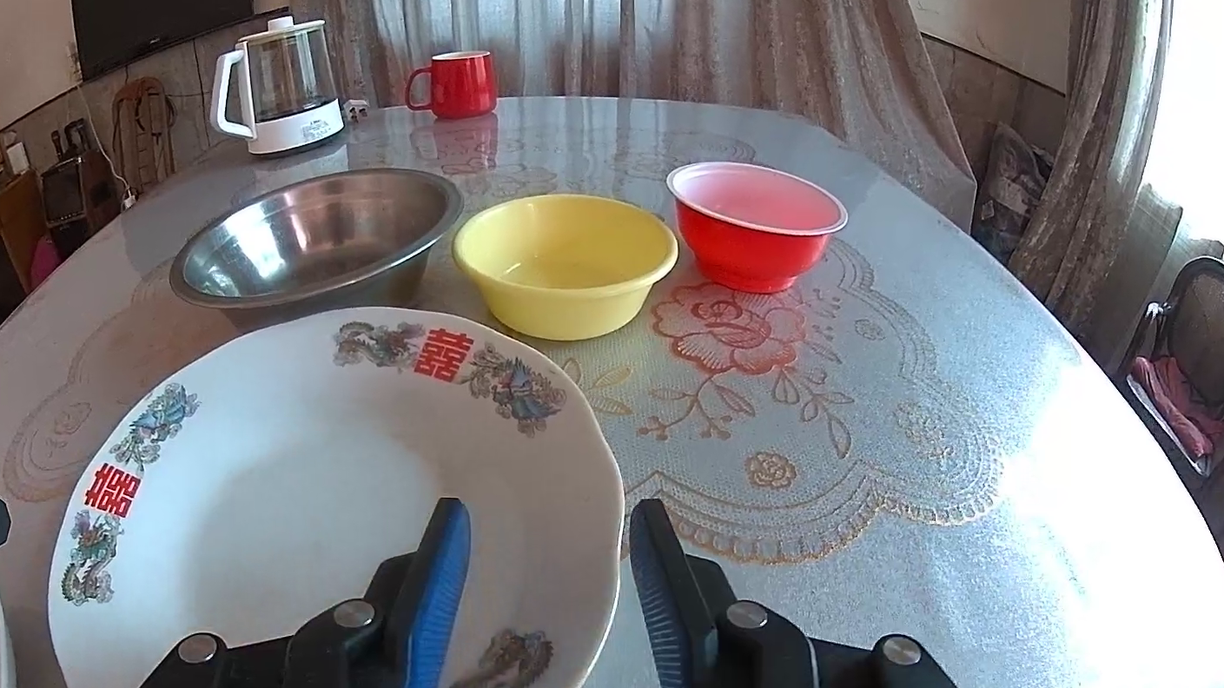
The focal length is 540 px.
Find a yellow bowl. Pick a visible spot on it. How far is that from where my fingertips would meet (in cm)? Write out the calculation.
Where the fingertips would meet: pixel (552, 518), depth ~ 12.9 cm
Yellow bowl: pixel (565, 263), depth ~ 31.8 cm
Forward = object depth - fingertip depth = 31.8 - 12.9 = 18.9 cm
Right of the fingertips ~ 0.9 cm
Down from the fingertips ~ -10.1 cm
Straight-line distance = sqrt(forward**2 + right**2 + down**2) = sqrt(18.9**2 + 0.9**2 + (-10.1)**2) = 21.4 cm
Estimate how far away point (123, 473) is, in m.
0.155
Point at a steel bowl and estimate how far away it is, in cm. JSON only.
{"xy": [318, 241], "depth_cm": 32.1}
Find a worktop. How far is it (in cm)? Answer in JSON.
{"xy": [952, 502], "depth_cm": 18.2}
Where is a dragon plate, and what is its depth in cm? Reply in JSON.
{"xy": [283, 485], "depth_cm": 18.4}
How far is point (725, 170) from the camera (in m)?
0.337
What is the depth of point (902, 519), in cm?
17.9
